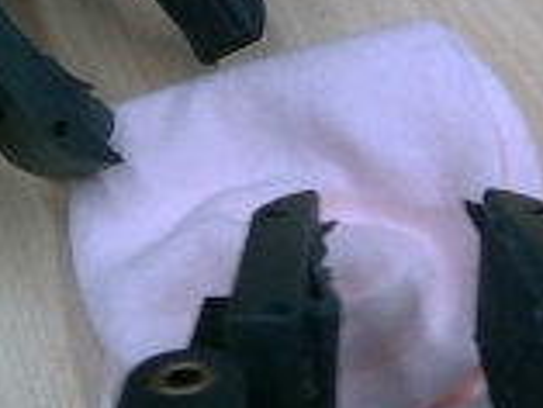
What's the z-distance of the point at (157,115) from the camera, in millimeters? Roughly 149mm.
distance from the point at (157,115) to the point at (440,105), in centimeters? About 5.7cm, straight-line.
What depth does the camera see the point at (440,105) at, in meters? The depth is 0.123m.
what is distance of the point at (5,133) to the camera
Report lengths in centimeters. 13.3cm or so.
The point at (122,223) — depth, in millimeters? Roughly 140mm.
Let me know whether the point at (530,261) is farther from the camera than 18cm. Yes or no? no
